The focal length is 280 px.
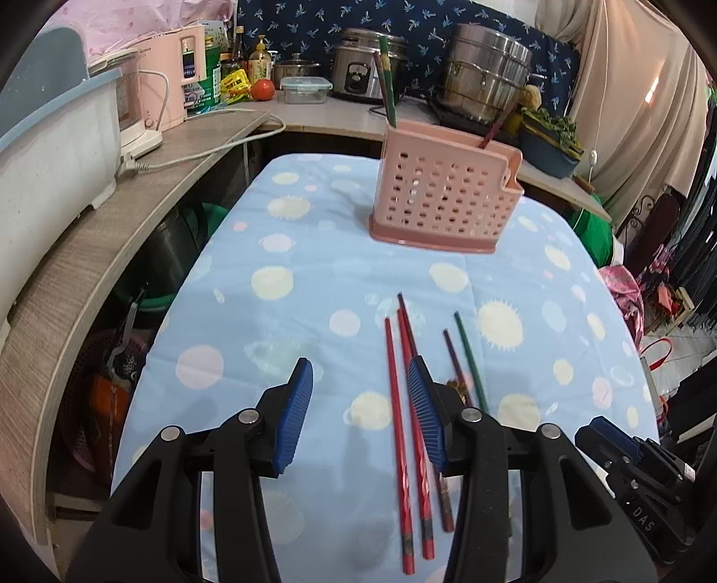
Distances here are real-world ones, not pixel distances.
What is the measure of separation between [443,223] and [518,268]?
13.8 centimetres

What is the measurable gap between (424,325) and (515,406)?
0.419ft

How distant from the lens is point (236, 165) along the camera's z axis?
0.570 m

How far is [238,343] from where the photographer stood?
23.3cm

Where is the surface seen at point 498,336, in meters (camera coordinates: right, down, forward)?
(0.154, 0.050, 0.274)

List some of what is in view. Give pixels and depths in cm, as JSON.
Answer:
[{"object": "blue spotted tablecloth", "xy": [291, 251], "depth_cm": 31.7}, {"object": "red chopsticks", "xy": [399, 431], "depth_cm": 20.1}, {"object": "pink holder", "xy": [444, 197], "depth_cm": 30.2}]

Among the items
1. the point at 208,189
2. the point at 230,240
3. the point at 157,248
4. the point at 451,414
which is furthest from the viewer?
the point at 208,189

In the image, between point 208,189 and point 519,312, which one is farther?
point 208,189

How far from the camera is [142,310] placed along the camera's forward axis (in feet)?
1.303

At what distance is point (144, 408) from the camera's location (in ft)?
0.568

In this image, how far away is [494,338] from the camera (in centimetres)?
27.2

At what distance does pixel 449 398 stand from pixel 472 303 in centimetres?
23.6

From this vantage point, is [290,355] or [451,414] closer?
[451,414]

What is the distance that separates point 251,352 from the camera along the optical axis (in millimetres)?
230

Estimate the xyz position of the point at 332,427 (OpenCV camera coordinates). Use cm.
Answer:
(-2.1, 10.8, 19.9)

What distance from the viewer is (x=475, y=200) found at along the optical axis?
29.7cm

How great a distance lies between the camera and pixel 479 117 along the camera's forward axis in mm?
657
